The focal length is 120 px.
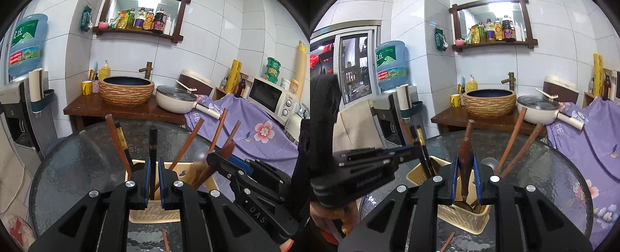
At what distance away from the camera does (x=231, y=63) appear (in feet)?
3.136

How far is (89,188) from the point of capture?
0.258 m

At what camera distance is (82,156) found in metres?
0.340

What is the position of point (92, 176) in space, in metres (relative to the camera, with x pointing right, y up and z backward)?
(-0.180, -0.132, -0.294)

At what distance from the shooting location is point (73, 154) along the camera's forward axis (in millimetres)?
335

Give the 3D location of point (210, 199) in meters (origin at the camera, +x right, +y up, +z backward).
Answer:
(0.034, -0.042, -0.058)

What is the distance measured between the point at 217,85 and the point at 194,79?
48.5 centimetres

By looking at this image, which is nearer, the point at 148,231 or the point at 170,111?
the point at 148,231

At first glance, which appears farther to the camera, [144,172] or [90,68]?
[90,68]

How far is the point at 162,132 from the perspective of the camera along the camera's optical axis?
21.78 inches

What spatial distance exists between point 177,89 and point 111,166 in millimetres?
676

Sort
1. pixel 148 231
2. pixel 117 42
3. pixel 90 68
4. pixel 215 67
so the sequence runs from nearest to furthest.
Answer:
1. pixel 148 231
2. pixel 117 42
3. pixel 90 68
4. pixel 215 67

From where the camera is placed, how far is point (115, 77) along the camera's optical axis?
2.730 ft

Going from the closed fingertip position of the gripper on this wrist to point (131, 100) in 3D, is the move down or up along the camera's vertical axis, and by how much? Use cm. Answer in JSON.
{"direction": "up", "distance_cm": 20.8}

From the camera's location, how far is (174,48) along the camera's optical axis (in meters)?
0.864

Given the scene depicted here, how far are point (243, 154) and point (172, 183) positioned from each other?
2.448ft

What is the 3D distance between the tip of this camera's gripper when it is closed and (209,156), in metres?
0.068

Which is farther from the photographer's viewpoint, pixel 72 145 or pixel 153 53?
pixel 153 53

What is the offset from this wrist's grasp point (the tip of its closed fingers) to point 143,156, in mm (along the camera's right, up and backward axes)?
(-38, -57, -275)

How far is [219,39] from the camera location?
80.6cm

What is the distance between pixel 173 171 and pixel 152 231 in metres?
0.221

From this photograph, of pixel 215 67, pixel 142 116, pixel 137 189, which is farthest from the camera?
pixel 215 67

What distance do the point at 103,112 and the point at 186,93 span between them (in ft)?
1.776

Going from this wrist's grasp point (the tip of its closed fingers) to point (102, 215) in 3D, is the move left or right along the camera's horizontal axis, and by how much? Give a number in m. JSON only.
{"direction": "left", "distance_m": 0.032}

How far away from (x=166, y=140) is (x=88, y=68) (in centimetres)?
91.7

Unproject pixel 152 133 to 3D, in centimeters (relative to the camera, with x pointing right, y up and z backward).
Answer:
(-0.2, -0.3, -12.5)

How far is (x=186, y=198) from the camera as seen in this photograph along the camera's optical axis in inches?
2.42
